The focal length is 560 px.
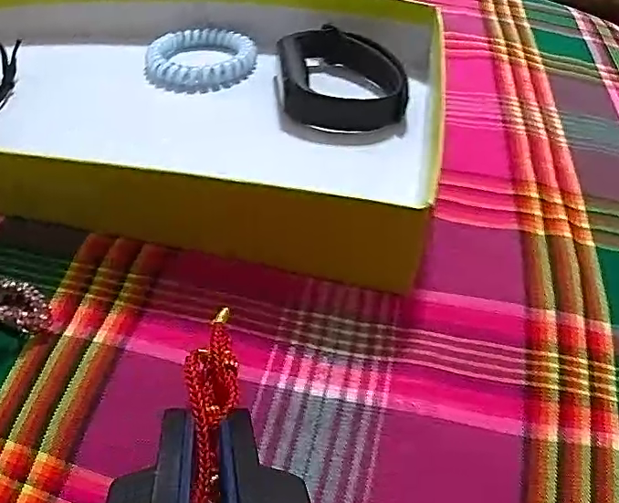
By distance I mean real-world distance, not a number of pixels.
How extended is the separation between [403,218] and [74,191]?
3.83 inches

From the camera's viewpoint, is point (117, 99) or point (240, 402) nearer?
point (240, 402)

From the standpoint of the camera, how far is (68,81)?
244 millimetres

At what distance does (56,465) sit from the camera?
0.12 metres

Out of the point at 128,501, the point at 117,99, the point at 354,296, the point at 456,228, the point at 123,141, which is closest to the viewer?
the point at 128,501

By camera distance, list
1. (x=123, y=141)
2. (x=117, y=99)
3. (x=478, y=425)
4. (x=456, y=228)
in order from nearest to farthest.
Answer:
(x=478, y=425)
(x=456, y=228)
(x=123, y=141)
(x=117, y=99)

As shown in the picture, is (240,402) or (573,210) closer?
(240,402)

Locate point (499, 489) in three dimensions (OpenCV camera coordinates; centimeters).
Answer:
(4.9, 5.7, 12.5)

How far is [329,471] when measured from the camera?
127 millimetres

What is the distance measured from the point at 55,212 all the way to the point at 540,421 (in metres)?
0.16

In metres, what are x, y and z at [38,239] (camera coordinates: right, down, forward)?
(-0.090, -0.005, 0.174)

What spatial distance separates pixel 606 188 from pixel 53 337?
20.8cm

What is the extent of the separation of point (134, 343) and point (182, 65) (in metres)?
0.14

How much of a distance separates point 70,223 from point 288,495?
126 millimetres

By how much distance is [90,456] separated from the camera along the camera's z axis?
0.12m

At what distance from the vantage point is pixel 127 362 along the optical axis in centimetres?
14.3

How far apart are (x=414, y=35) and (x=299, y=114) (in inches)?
3.14

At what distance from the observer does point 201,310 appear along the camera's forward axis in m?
0.16

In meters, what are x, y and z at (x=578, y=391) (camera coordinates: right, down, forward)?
(0.078, 0.037, 0.143)

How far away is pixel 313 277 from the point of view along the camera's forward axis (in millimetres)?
166

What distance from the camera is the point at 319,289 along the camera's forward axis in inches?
6.47

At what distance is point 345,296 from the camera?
16.3 centimetres

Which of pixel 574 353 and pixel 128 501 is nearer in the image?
pixel 128 501
